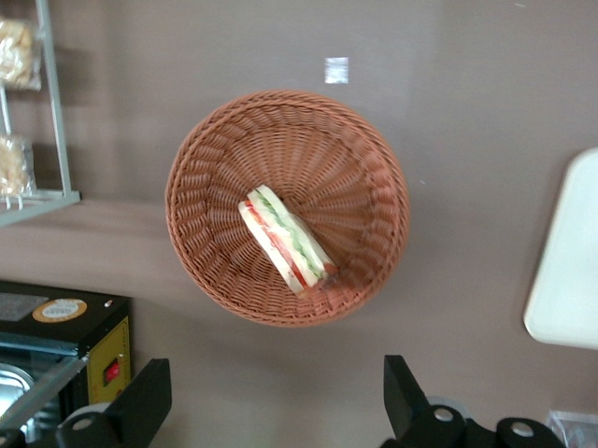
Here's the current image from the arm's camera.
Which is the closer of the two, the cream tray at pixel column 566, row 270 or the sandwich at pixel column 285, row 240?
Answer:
The sandwich
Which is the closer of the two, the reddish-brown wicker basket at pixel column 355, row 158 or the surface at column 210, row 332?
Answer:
The reddish-brown wicker basket at pixel column 355, row 158
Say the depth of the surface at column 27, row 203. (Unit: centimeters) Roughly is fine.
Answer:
Approx. 48 cm
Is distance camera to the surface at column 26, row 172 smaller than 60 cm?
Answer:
Yes
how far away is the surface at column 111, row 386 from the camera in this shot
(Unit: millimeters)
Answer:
Approx. 508 mm
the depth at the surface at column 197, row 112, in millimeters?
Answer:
Approx. 465 mm
